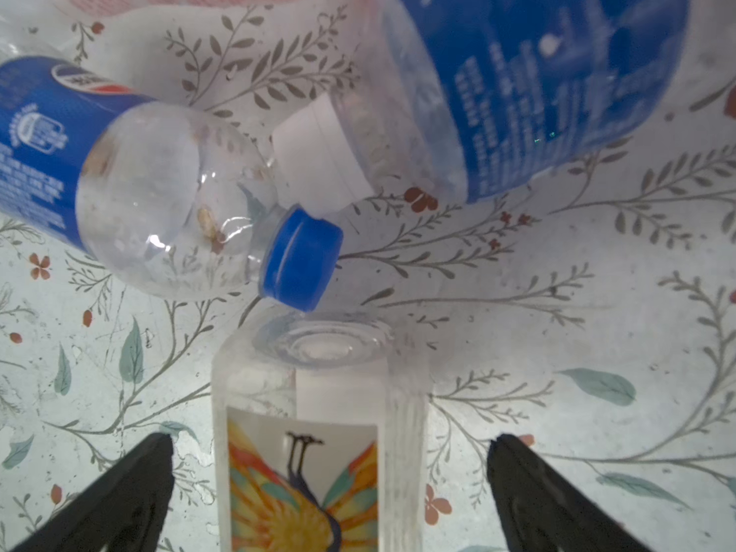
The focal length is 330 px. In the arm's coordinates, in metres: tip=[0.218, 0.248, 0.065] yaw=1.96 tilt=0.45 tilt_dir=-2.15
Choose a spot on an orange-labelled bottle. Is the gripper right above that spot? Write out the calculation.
Orange-labelled bottle: at (309, 438)
Where the gripper would land: (331, 453)
Offset right in the picture: about 0.001 m
Offset up in the picture: about 0.015 m
Picture right, in the arm's axes = (cos(yaw), sin(yaw)) = (cos(1.96), sin(1.96)) = (-0.379, 0.925)
Picture up, in the arm's axes = (-sin(yaw), cos(yaw)) = (-0.925, -0.379)
Move = offset right * picture right + offset up * picture up = 0.001 * (-0.379, 0.925) + 0.015 * (-0.925, -0.379) = (-0.014, -0.005) m
New position = tip + move = (0.218, 0.248) + (-0.014, -0.005) = (0.204, 0.243) m
Distance to move = sqrt((-0.014)^2 + (-0.005)^2) = 0.015 m
Lined up (within 0.02 m)? 0.015 < 0.02, so yes
